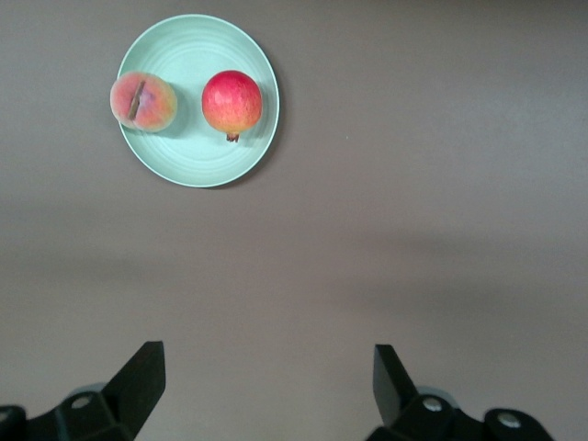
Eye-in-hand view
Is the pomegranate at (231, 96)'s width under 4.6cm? Nope.
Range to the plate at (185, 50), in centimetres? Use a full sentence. The plate at (185, 50) lies at roughly 49cm from the camera.
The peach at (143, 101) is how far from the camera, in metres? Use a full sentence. The peach at (143, 101) is at a depth of 0.45m.
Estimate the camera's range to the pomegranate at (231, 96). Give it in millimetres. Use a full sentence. From the viewpoint of this photo, the pomegranate at (231, 96) is 436mm away.
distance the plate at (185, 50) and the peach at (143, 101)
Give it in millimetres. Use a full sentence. The vector from the plate at (185, 50) to the peach at (143, 101) has a length of 106mm.
